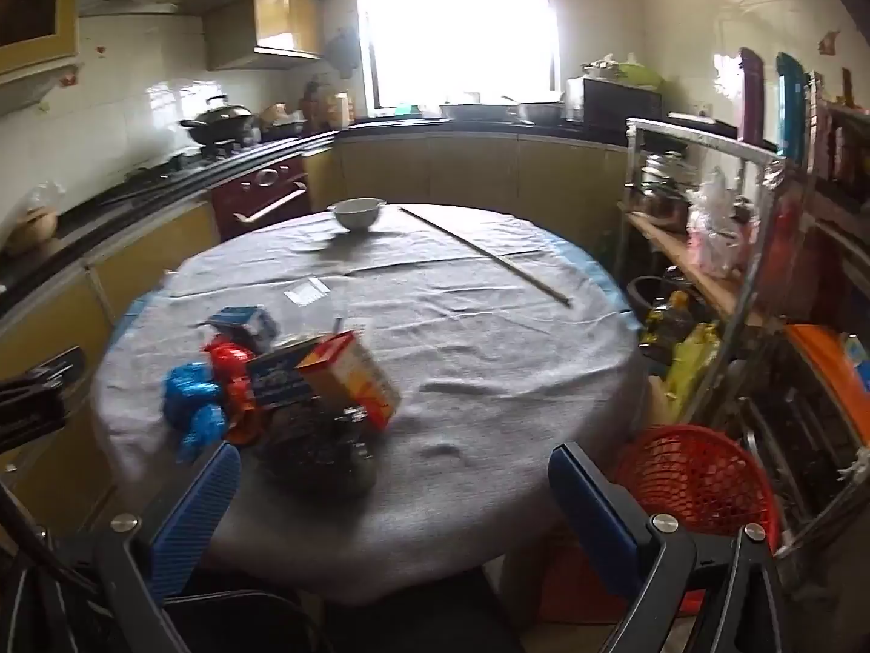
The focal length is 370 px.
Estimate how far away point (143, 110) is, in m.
1.06
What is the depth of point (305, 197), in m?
1.41
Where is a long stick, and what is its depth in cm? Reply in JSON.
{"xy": [508, 264], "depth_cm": 59.6}
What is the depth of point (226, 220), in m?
0.98
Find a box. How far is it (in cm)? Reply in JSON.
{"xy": [340, 367], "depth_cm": 29.5}
